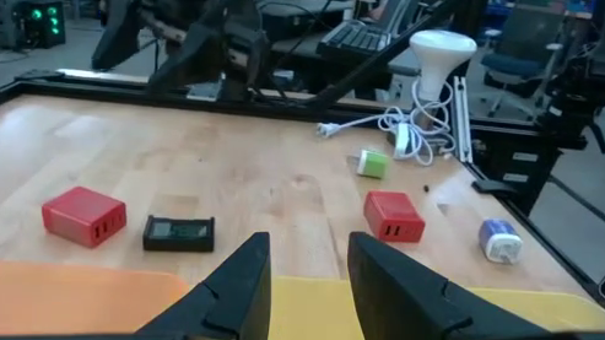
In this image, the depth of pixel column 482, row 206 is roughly 505 mm.
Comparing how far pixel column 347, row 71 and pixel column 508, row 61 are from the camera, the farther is pixel column 508, row 61.
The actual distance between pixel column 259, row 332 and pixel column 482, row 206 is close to 482 mm.
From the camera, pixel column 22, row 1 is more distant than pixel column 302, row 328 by 3781 mm.
